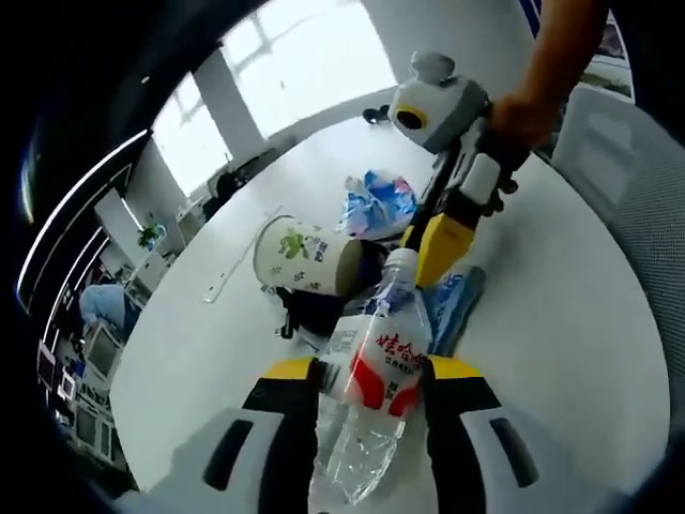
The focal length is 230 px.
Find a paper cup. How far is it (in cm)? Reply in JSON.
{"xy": [298, 256], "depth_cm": 17.4}
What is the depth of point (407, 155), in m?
0.456
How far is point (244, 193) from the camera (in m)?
0.869
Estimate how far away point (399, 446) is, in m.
0.110
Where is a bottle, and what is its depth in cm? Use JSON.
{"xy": [377, 347], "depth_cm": 10.8}
